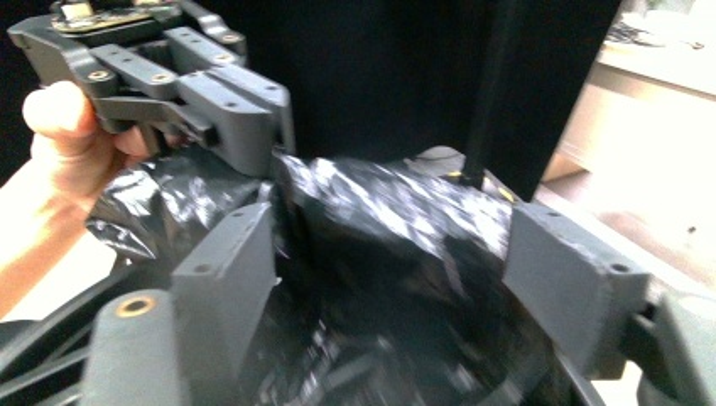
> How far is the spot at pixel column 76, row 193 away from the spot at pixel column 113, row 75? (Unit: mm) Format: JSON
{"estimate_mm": 108}
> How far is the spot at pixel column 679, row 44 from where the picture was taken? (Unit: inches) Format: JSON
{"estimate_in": 55.2}
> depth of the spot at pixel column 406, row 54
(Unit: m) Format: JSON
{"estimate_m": 1.468}
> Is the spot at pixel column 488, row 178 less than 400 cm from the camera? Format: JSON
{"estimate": true}
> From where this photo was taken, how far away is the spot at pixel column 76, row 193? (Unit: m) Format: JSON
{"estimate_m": 0.200}
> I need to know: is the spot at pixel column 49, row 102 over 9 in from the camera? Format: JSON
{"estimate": false}
